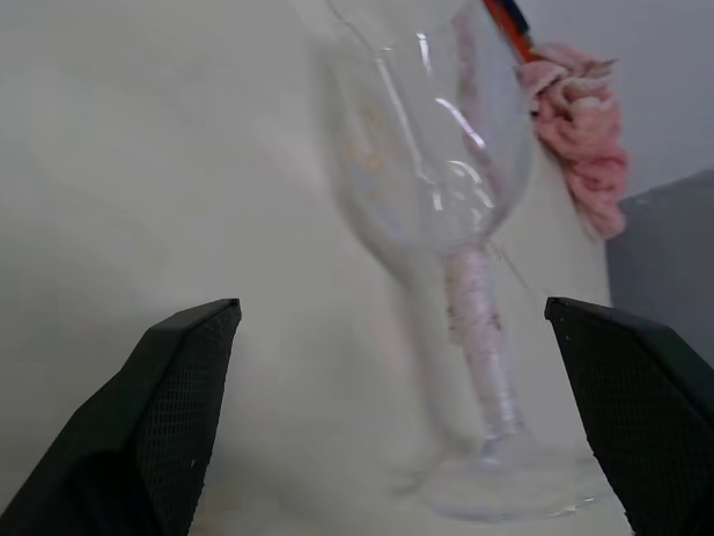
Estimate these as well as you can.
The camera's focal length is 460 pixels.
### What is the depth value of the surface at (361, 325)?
16.8cm.

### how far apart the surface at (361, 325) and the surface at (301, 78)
10.3cm.

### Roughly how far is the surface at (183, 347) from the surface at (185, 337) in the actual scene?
0.2cm.

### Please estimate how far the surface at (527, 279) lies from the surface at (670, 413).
25.4cm.

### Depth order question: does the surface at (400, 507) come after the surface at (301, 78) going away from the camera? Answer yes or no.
No.

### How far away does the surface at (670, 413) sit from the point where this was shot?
6.5cm.

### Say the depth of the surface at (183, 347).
7.1cm.

